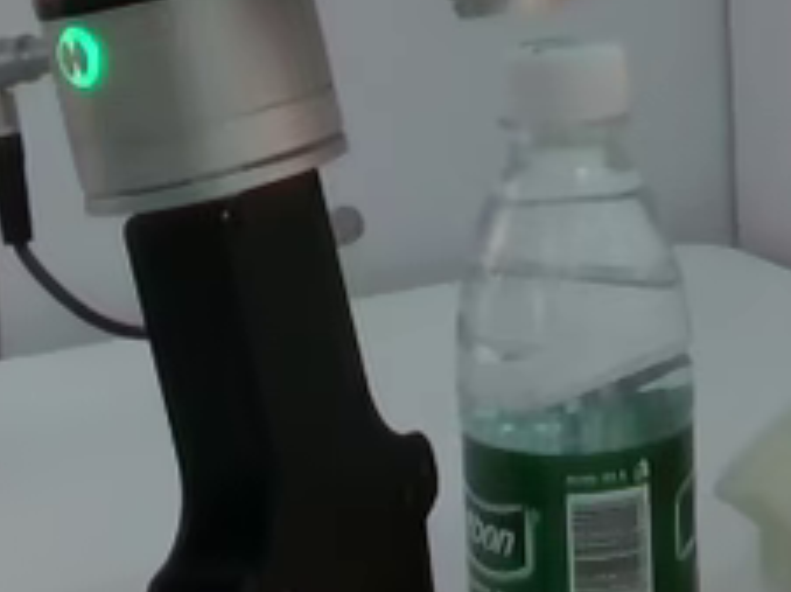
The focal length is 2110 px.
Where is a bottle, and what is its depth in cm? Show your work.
Location: (575, 383)
Edge pixels: (463, 407), (691, 400)
Size in the image = sqrt((691 - 463)**2 + (407 - 400)**2) = 228 px
True size ~ 5.7 cm
Depth = focal length * true size / size in the image = 2110 * 5.7 / 228 = 52.8 cm
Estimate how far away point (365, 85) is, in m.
1.01
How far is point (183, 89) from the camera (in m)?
0.43
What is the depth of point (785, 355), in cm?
88.4
